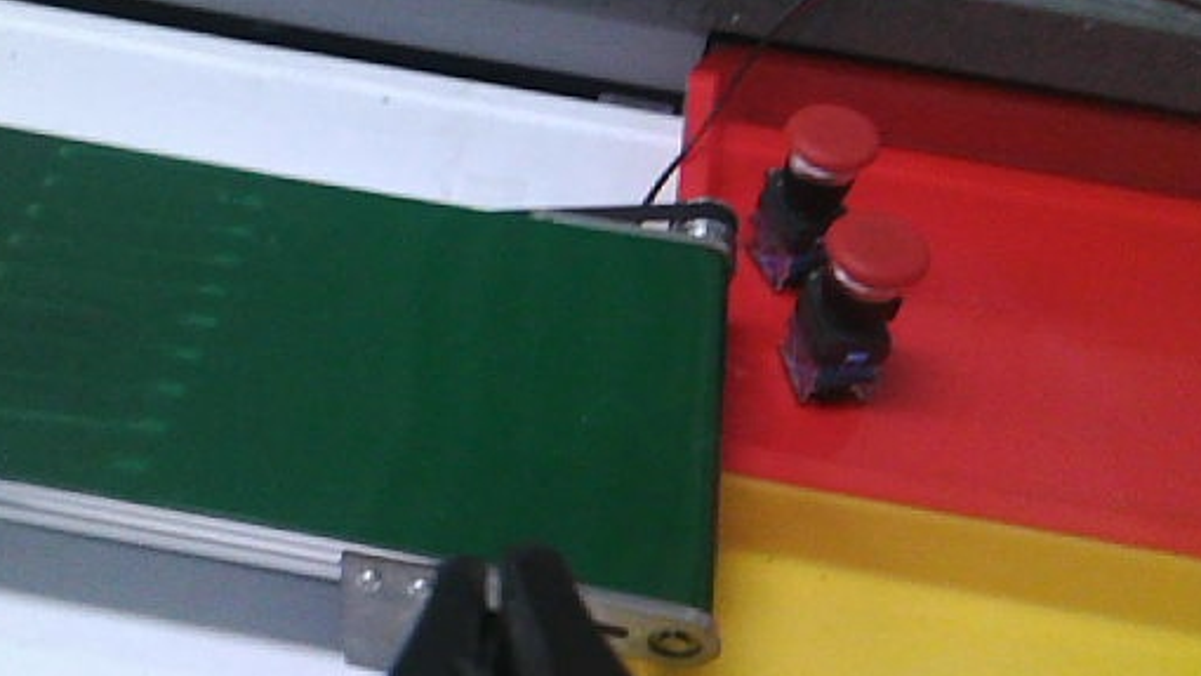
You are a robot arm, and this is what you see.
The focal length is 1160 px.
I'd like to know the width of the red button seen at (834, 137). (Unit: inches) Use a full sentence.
For the red button seen at (834, 137), the width is 1.4 in.
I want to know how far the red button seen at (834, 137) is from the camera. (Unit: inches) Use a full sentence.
The camera's distance to the red button seen at (834, 137) comes out to 18.5 in.
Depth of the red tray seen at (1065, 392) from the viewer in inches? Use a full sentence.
The camera sees the red tray seen at (1065, 392) at a depth of 19.4 in.
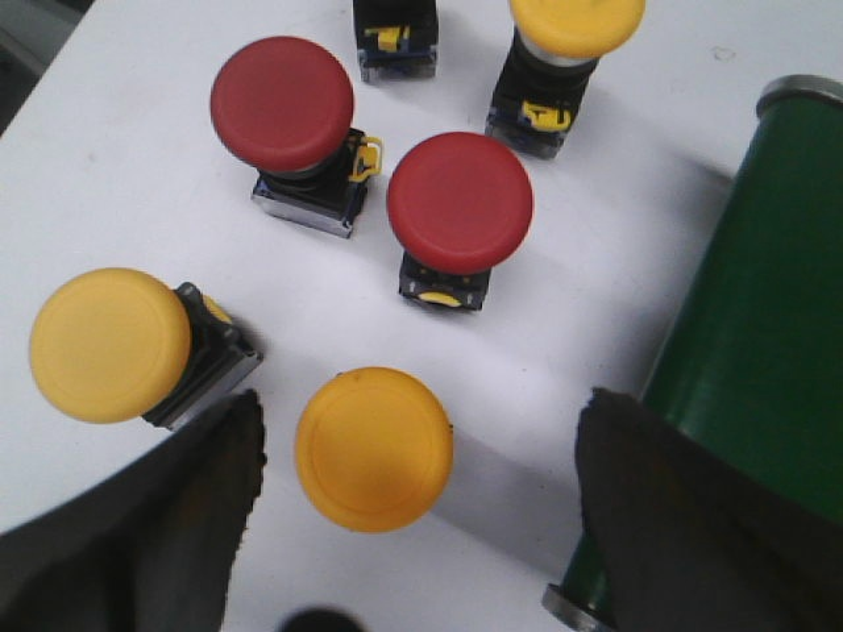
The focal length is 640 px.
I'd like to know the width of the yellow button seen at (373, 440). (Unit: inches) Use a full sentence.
For the yellow button seen at (373, 440), the width is 1.5 in.
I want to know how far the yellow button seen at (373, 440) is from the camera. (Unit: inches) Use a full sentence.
The camera's distance to the yellow button seen at (373, 440) comes out to 6.1 in.
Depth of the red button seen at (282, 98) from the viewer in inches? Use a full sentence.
The camera sees the red button seen at (282, 98) at a depth of 6.7 in.
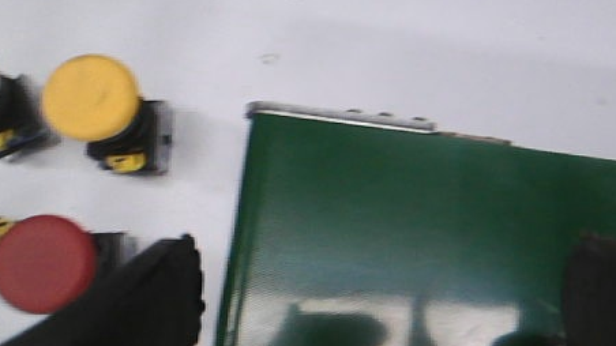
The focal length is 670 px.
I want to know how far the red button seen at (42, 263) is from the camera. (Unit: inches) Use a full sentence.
The camera's distance to the red button seen at (42, 263) comes out to 9.9 in.
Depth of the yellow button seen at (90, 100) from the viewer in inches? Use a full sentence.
The camera sees the yellow button seen at (90, 100) at a depth of 10.7 in.
